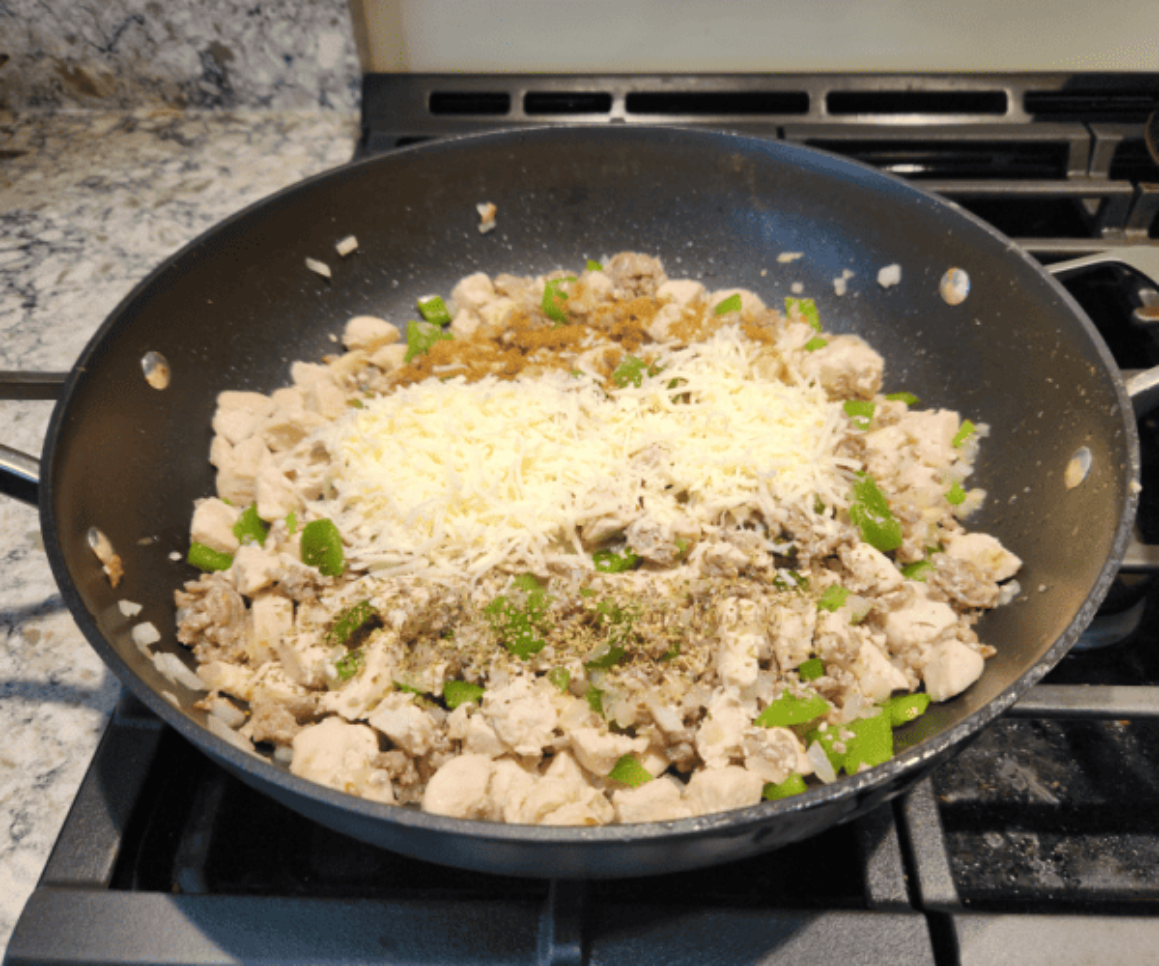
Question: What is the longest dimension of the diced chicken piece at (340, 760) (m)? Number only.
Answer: 0.030

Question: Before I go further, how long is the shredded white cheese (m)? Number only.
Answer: 0.170

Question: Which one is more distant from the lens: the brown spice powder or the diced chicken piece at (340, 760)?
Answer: brown spice powder

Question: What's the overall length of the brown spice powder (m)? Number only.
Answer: 0.123

